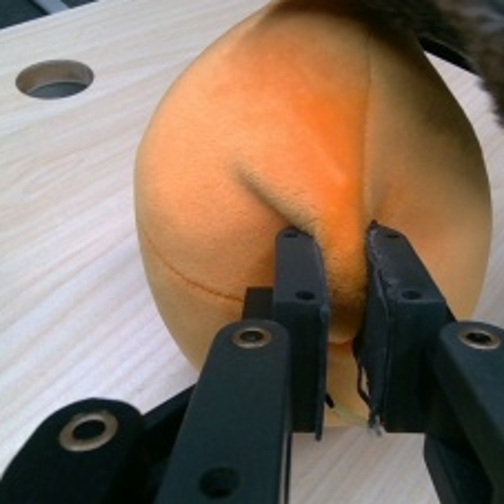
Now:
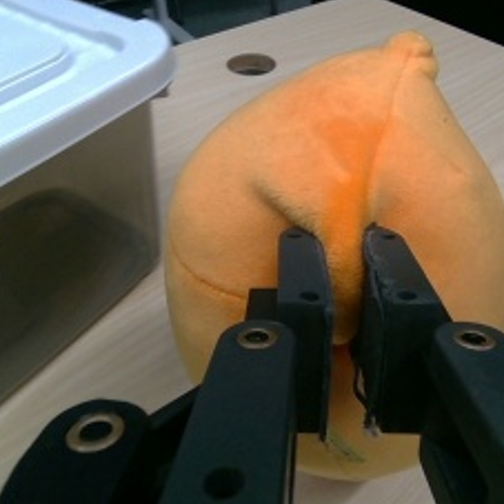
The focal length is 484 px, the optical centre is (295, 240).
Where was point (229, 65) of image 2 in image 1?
[21, 81]
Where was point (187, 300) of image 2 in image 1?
moved
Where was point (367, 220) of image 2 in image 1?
moved
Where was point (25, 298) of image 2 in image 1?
out of view
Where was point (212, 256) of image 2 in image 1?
moved
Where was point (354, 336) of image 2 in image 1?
moved
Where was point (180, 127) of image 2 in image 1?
out of view
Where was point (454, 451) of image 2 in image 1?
on the gripper
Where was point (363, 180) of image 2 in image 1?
moved
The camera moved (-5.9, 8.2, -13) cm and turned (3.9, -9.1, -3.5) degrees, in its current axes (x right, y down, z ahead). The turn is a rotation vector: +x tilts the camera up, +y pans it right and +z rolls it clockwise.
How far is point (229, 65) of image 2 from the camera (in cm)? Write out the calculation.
Match in image 1: (21, 81)
Lens distortion: small
Corrected for the turn = (21, 81) rotated by (-3.9, 9.1, 3.5) degrees = (127, 114)
Parallax in x = 127 - 229 = -102 px
Pixels from centre = 127 - 295 = -168 px
Depth = (focal length × move right - pixels from centre × move ahead) / parallax = (484 × (-5.9) - (-168) × (-13)) / (-102) = (-2855.6 - 2184) / (-102) = -5039.6 / (-102) = 49.4 cm
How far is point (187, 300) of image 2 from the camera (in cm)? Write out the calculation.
Match in image 1: it moved, so can't triangulate
Estimated depth ≈ 11.8 cm
